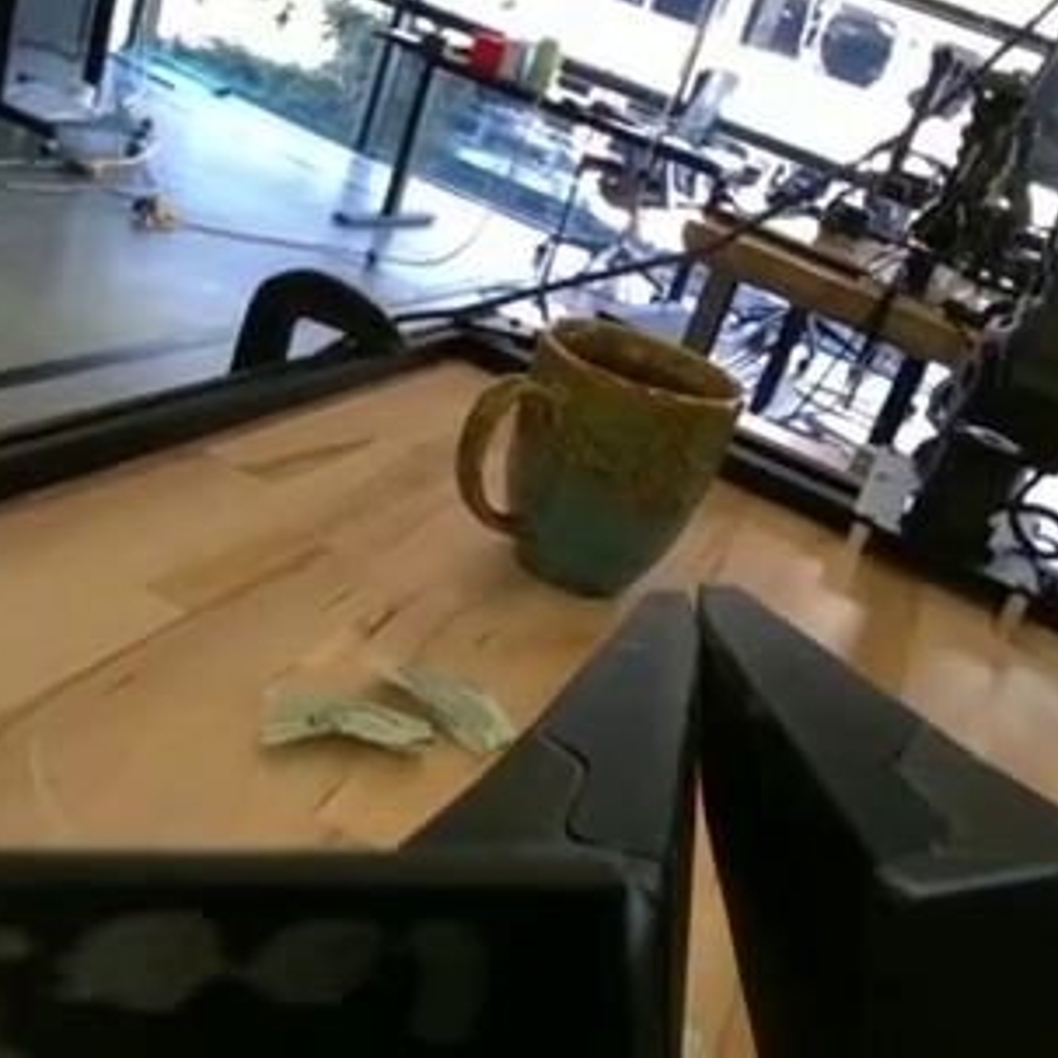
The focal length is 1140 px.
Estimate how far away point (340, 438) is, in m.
0.61
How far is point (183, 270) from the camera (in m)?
3.72
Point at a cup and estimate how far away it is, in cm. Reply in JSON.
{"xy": [619, 399], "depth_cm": 49.6}
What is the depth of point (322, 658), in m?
0.42
